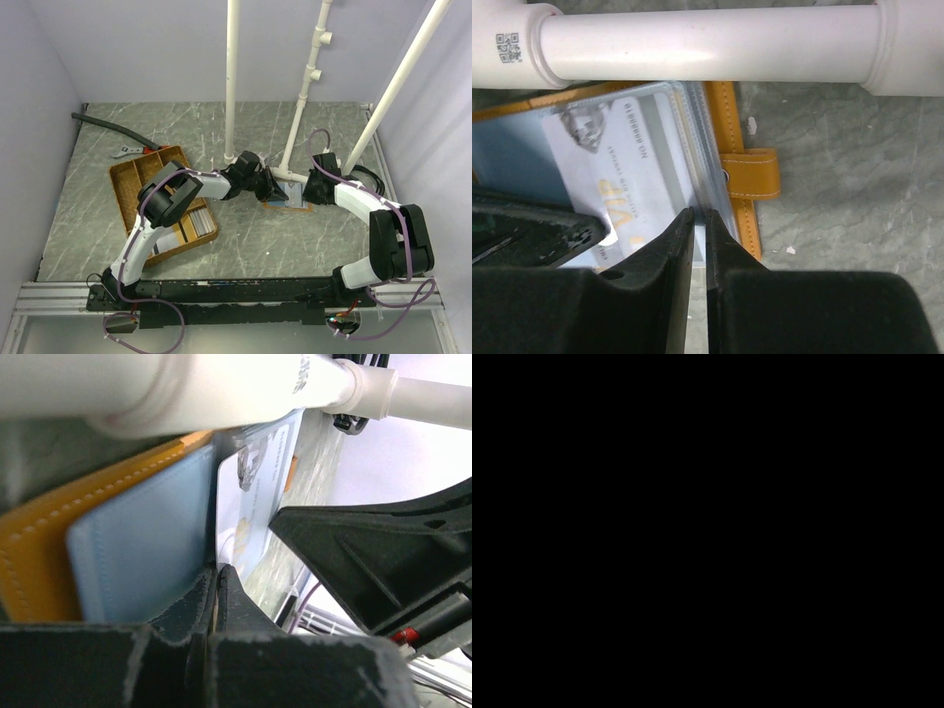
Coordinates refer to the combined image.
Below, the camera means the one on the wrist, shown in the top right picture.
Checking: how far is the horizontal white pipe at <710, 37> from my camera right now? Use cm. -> ~11.1 cm
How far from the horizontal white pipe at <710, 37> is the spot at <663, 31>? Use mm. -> ~17 mm
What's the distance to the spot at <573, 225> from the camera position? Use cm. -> ~16.2 cm
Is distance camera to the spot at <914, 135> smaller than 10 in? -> yes
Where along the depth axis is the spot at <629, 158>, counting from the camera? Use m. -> ~0.147 m
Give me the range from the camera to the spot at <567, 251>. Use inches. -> ~6.4 in
